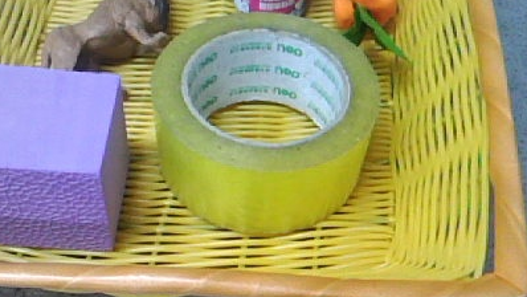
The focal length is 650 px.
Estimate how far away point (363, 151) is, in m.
0.31
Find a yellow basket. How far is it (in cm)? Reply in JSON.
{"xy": [436, 207], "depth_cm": 30.7}
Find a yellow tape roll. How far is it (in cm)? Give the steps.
Location: (256, 187)
Opposite edges: (155, 123), (374, 123)
Apparent size = 374 - 155 = 219 px
Real size ≈ 10.2 cm
Distance = focal length · real size / apparent size = 650 · 10.2 / 219 = 30.3 cm
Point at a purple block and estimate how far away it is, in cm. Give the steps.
Location: (41, 153)
Opposite edges: (33, 245), (47, 69)
Apparent size = √((47 - 33)² + (245 - 69)²) = 177 px
Real size ≈ 8.1 cm
Distance = focal length · real size / apparent size = 650 · 8.1 / 177 = 29.7 cm
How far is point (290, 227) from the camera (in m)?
0.32
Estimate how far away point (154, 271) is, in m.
0.24
